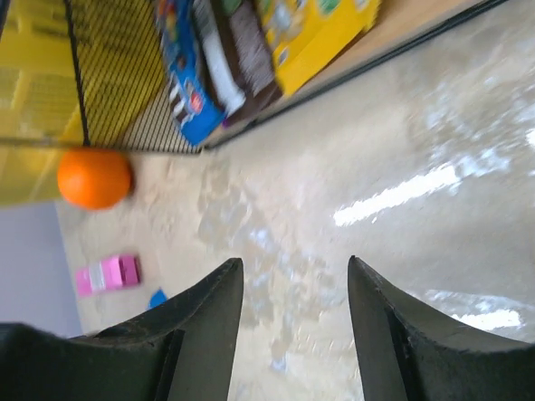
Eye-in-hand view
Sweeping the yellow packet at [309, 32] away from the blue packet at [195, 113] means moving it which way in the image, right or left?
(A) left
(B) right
B

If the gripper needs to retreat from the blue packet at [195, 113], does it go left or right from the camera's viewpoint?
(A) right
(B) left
A

